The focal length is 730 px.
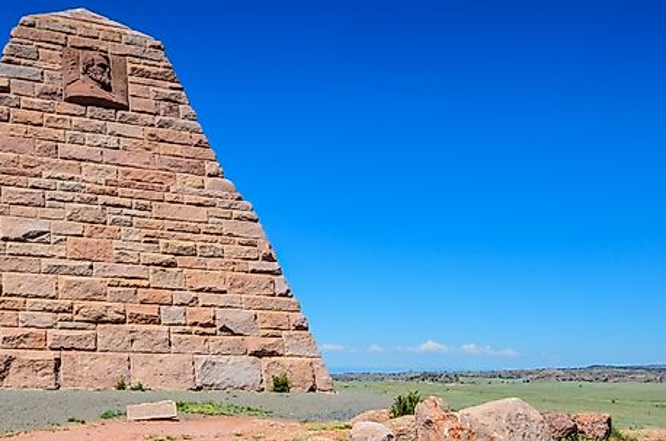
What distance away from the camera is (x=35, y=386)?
38.1 feet

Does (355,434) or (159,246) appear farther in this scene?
(159,246)

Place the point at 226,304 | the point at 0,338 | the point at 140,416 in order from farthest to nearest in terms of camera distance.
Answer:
the point at 226,304 → the point at 0,338 → the point at 140,416

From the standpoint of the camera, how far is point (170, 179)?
14.6 meters

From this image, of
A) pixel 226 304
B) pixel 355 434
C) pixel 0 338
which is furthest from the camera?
pixel 226 304

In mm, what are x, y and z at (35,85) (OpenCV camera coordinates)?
(-5984, -2729, 14117)

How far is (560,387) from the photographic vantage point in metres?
23.0

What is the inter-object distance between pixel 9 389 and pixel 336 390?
6327 mm

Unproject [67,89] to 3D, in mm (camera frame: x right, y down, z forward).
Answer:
(-5431, -2681, 14420)

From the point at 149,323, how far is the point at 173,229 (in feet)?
6.65

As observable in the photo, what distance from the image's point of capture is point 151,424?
914 centimetres

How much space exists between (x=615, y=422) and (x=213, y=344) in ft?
22.3

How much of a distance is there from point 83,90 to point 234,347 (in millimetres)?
6084

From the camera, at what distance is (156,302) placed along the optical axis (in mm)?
13213

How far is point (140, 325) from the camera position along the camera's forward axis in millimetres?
12905

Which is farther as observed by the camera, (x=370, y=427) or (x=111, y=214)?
(x=111, y=214)

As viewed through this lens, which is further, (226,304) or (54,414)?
(226,304)

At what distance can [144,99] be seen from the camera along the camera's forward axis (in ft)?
49.9

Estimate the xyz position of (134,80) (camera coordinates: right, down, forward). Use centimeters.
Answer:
(-429, -301, 1537)

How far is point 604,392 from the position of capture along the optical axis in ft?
65.3

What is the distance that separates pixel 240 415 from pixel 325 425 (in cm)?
147

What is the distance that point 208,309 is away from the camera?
13.6 m

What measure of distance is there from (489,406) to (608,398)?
1163cm
